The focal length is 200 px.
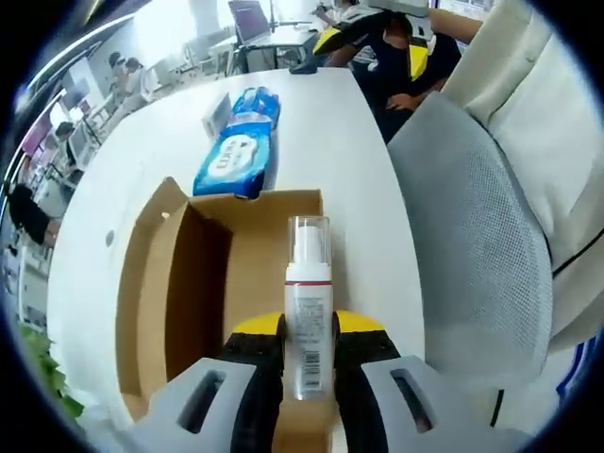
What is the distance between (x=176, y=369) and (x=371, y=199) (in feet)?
1.124

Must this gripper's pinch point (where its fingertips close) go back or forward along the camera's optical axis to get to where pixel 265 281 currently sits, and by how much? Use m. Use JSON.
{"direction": "forward", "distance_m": 0.118}

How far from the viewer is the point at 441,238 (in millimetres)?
252

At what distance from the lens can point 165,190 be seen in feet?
0.641

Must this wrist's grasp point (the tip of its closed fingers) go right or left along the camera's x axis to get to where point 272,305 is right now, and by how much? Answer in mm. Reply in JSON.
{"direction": "left", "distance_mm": 43}

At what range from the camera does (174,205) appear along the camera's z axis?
0.692ft

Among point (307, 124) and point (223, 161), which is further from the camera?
point (307, 124)

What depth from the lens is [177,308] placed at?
16.0cm

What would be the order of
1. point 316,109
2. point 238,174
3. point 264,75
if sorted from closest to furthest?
point 238,174, point 316,109, point 264,75

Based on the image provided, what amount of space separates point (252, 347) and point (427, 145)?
363mm

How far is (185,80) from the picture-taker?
2.677 m

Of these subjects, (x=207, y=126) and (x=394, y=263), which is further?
(x=207, y=126)

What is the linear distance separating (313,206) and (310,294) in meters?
0.122

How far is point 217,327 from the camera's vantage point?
21.1 centimetres

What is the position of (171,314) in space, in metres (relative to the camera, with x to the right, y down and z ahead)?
(-0.137, 0.089, 0.148)

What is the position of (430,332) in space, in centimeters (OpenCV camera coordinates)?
(16.9, 15.0, 20.9)

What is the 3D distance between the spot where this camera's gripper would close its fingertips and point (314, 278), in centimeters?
2.5

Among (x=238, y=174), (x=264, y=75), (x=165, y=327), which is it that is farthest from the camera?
(x=264, y=75)

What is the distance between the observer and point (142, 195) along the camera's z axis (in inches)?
12.69

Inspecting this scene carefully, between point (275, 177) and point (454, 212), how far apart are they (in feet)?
0.951

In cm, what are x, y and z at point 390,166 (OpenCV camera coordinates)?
(14.7, -10.5, 33.1)

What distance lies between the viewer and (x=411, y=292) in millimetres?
231

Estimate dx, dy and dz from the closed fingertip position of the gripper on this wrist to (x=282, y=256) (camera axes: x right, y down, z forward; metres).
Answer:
(-0.032, -0.009, 0.134)

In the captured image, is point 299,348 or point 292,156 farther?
point 292,156

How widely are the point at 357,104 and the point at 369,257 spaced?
39.9 centimetres

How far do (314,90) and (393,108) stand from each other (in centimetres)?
46.6

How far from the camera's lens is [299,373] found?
0.294 feet
